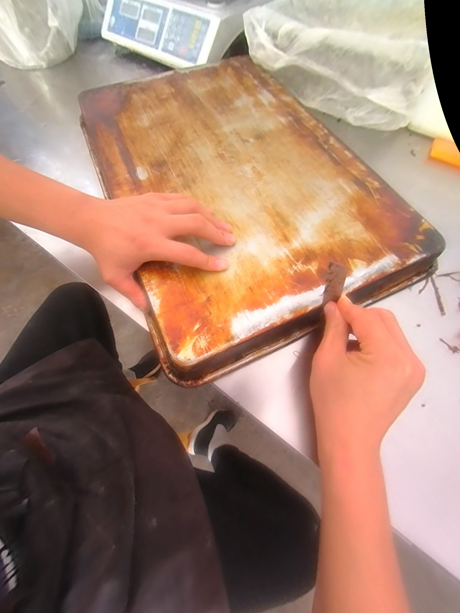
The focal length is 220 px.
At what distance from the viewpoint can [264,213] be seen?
299 millimetres

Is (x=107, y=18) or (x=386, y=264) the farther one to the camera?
(x=107, y=18)

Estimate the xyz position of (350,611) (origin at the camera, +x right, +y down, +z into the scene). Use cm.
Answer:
(8.2, 20.9, 15.3)

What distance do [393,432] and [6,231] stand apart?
81.01 inches

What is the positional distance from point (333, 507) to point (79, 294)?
654mm

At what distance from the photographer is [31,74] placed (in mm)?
581

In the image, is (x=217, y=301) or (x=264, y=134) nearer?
(x=217, y=301)

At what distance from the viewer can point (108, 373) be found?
0.52 m

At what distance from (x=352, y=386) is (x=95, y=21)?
105.0cm

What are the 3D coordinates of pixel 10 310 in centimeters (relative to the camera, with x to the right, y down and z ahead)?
(-116.8, 2.1, 119.0)

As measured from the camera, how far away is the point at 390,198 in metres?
0.31

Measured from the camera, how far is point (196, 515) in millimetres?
369

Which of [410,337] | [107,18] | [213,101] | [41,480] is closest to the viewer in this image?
[410,337]

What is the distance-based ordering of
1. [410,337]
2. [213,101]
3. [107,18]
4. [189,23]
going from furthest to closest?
[107,18] > [189,23] > [213,101] > [410,337]

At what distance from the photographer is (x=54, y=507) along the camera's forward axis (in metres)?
0.30

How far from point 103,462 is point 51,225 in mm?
356

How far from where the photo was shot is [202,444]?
804 millimetres

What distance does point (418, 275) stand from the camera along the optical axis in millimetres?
306

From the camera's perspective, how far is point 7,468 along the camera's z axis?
299mm

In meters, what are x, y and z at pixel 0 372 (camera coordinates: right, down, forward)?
(-0.492, 0.141, 0.479)

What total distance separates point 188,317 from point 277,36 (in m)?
0.56

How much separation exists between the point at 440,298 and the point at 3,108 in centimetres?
96.1

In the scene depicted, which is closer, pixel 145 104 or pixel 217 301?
pixel 217 301
